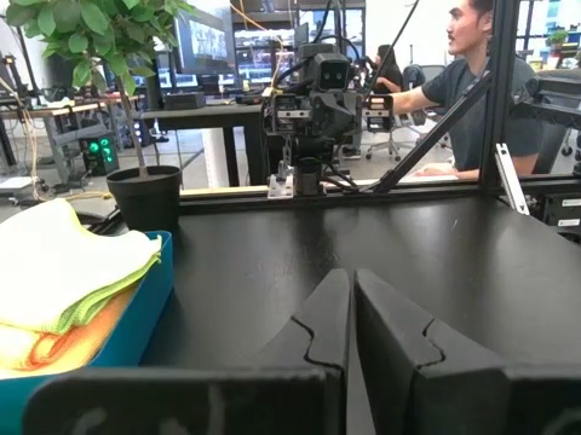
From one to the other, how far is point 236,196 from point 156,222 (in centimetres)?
19.0

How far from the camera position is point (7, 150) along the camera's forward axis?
4.275 meters

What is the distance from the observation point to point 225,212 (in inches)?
30.20

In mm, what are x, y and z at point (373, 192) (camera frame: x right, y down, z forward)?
(166, -49, 772)

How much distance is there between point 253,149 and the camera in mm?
1362

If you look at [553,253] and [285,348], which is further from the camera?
[553,253]

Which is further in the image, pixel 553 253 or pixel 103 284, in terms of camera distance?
pixel 553 253

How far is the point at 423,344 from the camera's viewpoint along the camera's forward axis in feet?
0.207

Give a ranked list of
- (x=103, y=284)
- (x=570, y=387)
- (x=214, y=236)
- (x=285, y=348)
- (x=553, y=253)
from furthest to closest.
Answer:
(x=214, y=236) > (x=553, y=253) > (x=103, y=284) > (x=285, y=348) > (x=570, y=387)

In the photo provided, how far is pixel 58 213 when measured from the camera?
0.413 meters

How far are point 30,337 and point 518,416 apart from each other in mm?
335

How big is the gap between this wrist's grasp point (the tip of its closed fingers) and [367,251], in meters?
0.458

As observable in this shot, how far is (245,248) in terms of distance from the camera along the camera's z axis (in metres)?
0.598

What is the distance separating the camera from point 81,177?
4418 millimetres

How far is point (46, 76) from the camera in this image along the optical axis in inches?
179.77

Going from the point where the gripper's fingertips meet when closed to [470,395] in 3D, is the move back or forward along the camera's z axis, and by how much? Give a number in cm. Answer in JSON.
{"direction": "back", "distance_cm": 6.6}

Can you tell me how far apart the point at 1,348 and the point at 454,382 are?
1.105 feet

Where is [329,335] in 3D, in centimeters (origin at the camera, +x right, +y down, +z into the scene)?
(0.7, 2.1, 6.8)

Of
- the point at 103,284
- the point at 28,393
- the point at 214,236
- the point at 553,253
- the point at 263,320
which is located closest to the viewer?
the point at 28,393

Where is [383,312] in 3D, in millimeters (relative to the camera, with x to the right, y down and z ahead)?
(19, 19, 77)

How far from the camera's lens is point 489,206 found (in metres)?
0.699

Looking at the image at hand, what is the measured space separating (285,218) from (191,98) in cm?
87.3

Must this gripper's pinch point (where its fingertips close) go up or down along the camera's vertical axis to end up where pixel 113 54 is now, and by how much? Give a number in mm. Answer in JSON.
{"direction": "up", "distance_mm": 237}

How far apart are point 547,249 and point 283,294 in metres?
0.368

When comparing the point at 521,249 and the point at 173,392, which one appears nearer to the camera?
the point at 173,392

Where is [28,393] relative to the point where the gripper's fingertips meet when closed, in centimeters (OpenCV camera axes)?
(-19.5, 10.0, 16.6)

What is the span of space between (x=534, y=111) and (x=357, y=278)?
820 millimetres
